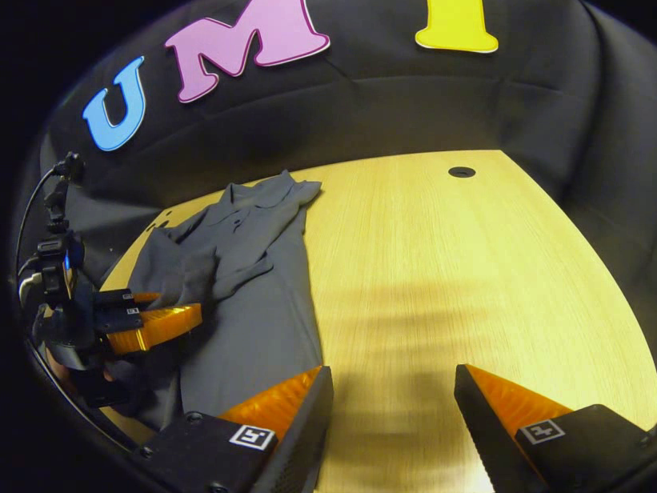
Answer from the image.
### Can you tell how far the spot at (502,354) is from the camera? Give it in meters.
0.166

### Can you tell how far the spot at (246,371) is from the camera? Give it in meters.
0.232

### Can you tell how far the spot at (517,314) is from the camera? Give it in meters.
0.189

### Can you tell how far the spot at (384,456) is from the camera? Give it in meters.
0.132

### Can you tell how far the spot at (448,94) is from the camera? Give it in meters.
0.407

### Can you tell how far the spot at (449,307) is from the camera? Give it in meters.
0.225

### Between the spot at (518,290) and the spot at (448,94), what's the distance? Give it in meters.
0.466

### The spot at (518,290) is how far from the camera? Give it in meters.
0.208

